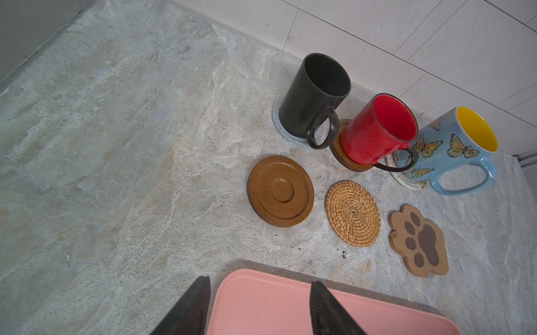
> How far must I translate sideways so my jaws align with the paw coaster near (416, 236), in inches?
11.3 to the right
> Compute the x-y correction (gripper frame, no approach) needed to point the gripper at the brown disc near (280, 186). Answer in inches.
1.4 to the right and 2.4 down
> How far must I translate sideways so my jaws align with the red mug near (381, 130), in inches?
7.4 to the right
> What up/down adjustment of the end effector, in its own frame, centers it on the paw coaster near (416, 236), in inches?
6.1 down
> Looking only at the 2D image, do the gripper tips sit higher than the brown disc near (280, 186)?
no
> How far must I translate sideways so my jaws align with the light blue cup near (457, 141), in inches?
12.4 to the right
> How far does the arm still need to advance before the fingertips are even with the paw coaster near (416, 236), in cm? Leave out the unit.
19.5
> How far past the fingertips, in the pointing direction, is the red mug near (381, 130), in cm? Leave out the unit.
22.2
